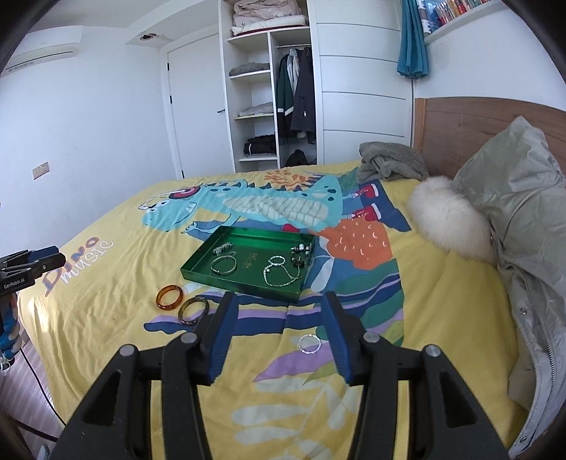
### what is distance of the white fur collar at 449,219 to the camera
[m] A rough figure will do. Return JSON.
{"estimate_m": 0.3}

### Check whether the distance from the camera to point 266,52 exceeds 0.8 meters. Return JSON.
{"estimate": true}

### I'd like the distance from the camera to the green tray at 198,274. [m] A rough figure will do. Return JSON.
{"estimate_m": 0.5}

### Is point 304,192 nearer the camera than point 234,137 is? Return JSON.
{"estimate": true}

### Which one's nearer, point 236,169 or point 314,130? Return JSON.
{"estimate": "point 314,130"}

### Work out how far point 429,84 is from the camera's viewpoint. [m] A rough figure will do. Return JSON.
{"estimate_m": 0.8}

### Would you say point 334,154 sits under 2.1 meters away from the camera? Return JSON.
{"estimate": true}

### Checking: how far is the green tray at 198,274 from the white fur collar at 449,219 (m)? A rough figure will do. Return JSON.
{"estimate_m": 0.6}

